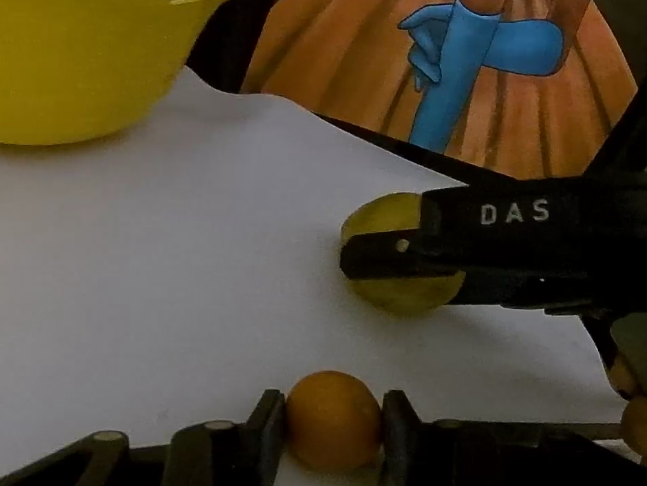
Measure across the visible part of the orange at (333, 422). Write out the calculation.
Actual span ≈ 3.1 cm
Opposite edges: (333, 371), (333, 472)
Apparent span = 472 − 371 = 101 px
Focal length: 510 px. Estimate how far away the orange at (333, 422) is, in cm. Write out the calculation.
Depth = focal length × actual span ÷ apparent span = 510 × 3.1 ÷ 101 = 15.7 cm
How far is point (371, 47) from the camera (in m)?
0.60
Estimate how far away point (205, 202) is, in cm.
25.0
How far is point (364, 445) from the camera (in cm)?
14.7
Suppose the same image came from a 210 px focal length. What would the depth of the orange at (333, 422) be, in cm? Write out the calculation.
Depth = focal length × actual span ÷ apparent span = 210 × 3.1 ÷ 101 = 6.4 cm
